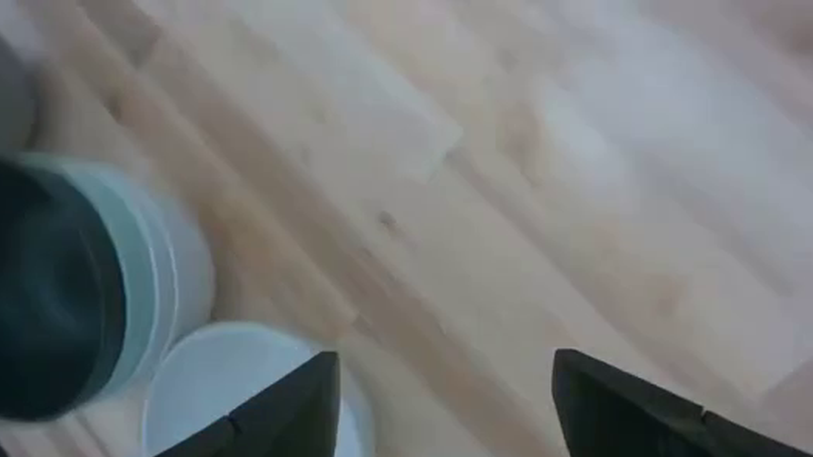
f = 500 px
does the white bowl at 233,357 fall within 13 cm of gripper tips
Reply YES or NO.
Answer: NO
So is the black bowl at 16,302 left of the fingers, or right of them?
Answer: left
In gripper-forward terms, how far away is the black bowl at 16,302 from the tips?
Answer: 19.7 cm
